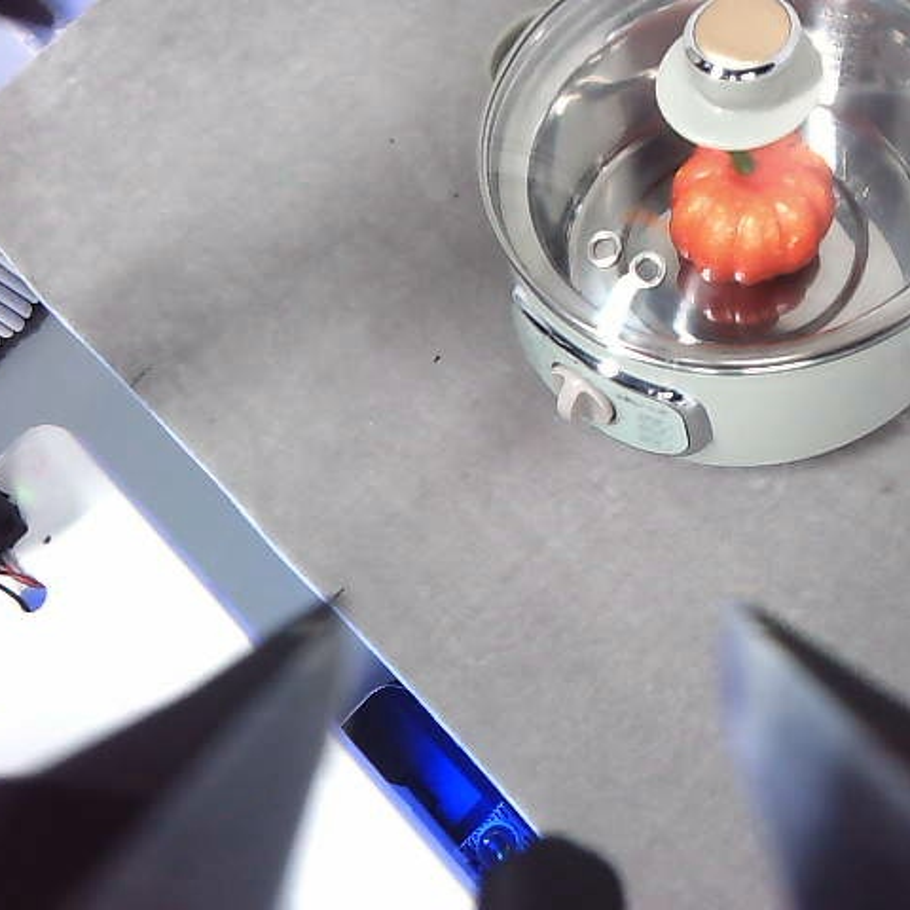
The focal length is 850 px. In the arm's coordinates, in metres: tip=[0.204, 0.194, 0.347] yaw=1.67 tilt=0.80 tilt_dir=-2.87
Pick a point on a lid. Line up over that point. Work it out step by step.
Lid: pixel (569, 143)
Spot straight below the gripper: (640, 762)
Offset right in the image ~ -0.021 m
Offset up in the image ~ 0.314 m
Image right, in the arm's axes = (cos(yaw), sin(yaw)) = (cos(1.67), sin(1.67)) = (-0.099, 0.995)
Image up, in the arm's axes = (-sin(yaw), cos(yaw)) = (-0.995, -0.099)
Move = offset right * image right + offset up * image up = -0.021 * (-0.099, 0.995) + 0.314 * (-0.995, -0.099) = (-0.310, -0.052) m
Target = tip + move = (0.204, 0.194) + (-0.310, -0.052) = (-0.106, 0.142) m
Length of the move = sqrt((-0.310)**2 + (-0.052)**2) = 0.314 m
Lined up before moving (within 0.02 m)? 0.314 >= 0.02, so no
